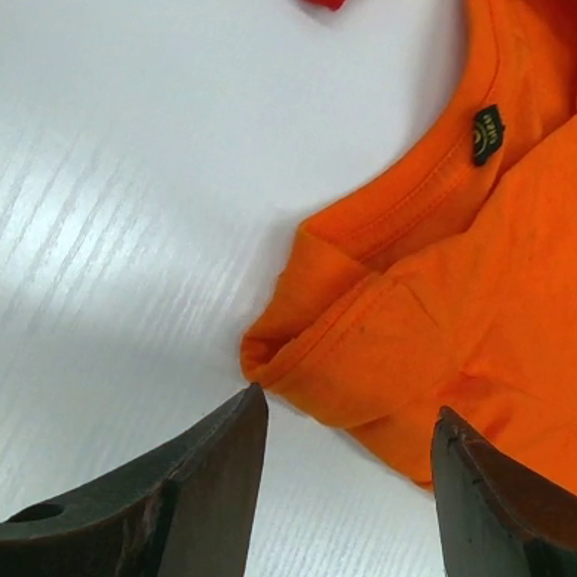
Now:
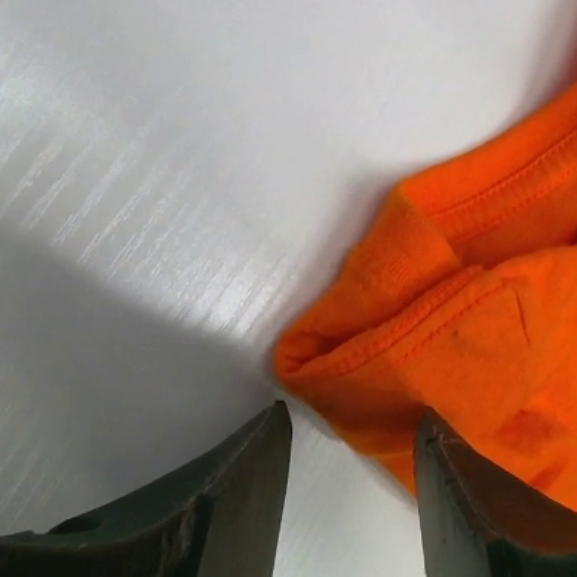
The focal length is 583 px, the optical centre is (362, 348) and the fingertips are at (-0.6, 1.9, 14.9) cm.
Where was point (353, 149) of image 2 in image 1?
[269, 203]
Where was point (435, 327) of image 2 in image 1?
[344, 328]
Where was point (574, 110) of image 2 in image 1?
[452, 127]
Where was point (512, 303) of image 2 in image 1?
[406, 295]
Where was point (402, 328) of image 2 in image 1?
[316, 335]
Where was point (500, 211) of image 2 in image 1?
[407, 220]
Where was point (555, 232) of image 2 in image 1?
[454, 226]
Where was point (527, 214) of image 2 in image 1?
[432, 216]
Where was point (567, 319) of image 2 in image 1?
[479, 296]
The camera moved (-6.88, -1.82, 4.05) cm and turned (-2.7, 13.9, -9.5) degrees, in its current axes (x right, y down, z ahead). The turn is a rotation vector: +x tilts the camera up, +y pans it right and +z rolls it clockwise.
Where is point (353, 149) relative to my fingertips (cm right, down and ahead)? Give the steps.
Match in image 1: (269, 203)
Lens distortion: small
Without the rotation = (269, 203) rotated by (2.7, -13.9, 9.5) degrees = (144, 136)
Disparity in x = 144 - 353 = -209 px
Pixels from centre = 144 - 362 = -218 px
Depth = (focal length * move right - pixels from centre * move ahead) / disparity = (583 * (-6.88) - (-218) * 4.05) / (-209) = (-4011.04 - (-882.9)) / (-209) = -3128.14 / (-209) = 15.0 cm
Right of the camera = (x - centre x) * depth / focal length = (353 - 362) * 15.0 / 583 = -0.2 cm
Down from the camera = (y - centre y) * depth / focal length = (149 - 348) * 15.0 / 583 = -5.1 cm
Offset = (right, down, depth) - fingertips = (-0.2, -5.1, 15.0) - (-0.6, 1.9, 14.9) = (0.4, -7.0, 0.1) cm
Between the fingers? no
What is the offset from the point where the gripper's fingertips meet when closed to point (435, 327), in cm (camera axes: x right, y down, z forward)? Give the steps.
Match in image 1: (344, 328)
Lens distortion: small
Without the rotation = (344, 328) rotated by (2.7, -13.9, 9.5) degrees = (205, 284)
Disparity in x = 205 - 435 = -230 px
Pixels from centre = 205 - 362 = -157 px
Depth = (focal length * move right - pixels from centre * move ahead) / disparity = (583 * (-6.88) - (-157) * 4.05) / (-230) = (-4011.04 - (-635.85)) / (-230) = -3375.19 / (-230) = 14.7 cm
Right of the camera = (x - centre x) * depth / focal length = (435 - 362) * 14.7 / 583 = 1.8 cm
Down from the camera = (y - centre y) * depth / focal length = (327 - 348) * 14.7 / 583 = -0.5 cm
Offset = (right, down, depth) - fingertips = (1.8, -0.5, 14.7) - (-0.6, 1.9, 14.9) = (2.4, -2.4, -0.2) cm
Between the fingers? no
